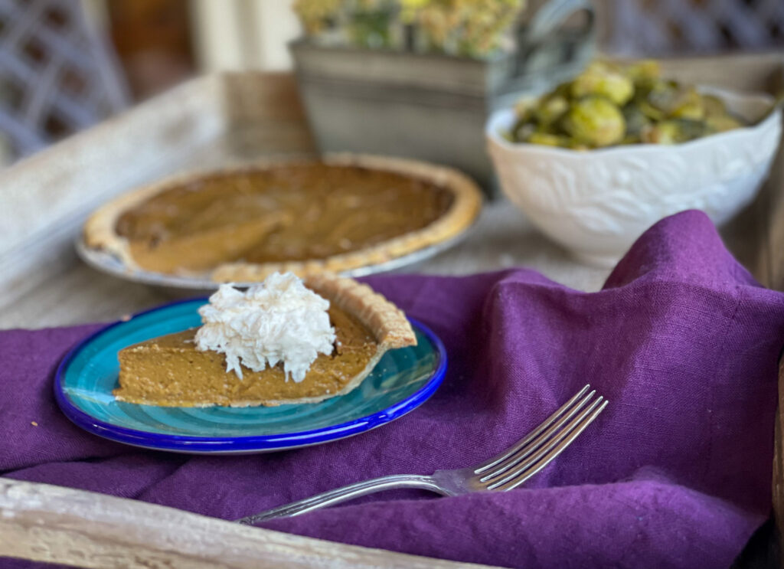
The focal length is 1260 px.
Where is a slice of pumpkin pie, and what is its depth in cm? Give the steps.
Location: (269, 346)
Endpoints: (121, 379), (403, 315)
Apparent span = √((403 - 121)² + (379 - 315)²) = 289 px
Actual span ≈ 12.6 cm
Distance = focal length · actual span / apparent span = 1260 · 12.6 / 289 = 54.9 cm
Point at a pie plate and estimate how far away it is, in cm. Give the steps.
Location: (236, 423)
Endpoints: (54, 389), (427, 398)
Apparent span = √((427 - 54)² + (398 - 389)²) = 373 px
Actual span ≈ 15.9 cm
Distance = focal length · actual span / apparent span = 1260 · 15.9 / 373 = 53.7 cm
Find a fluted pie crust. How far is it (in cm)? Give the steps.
Location: (305, 267)
Endpoints: (86, 239), (478, 207)
Apparent span = √((478 - 86)² + (239 - 207)²) = 393 px
Actual span ≈ 23.2 cm
Distance = focal length · actual span / apparent span = 1260 · 23.2 / 393 = 74.4 cm
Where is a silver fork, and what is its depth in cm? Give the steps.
Location: (478, 475)
Endpoints: (242, 523), (602, 410)
Apparent span = √((602 - 242)² + (523 - 410)²) = 377 px
Actual span ≈ 15.2 cm
Distance = focal length · actual span / apparent span = 1260 · 15.2 / 377 = 50.8 cm
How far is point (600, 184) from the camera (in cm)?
68.0
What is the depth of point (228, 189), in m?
0.85
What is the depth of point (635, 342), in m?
0.53
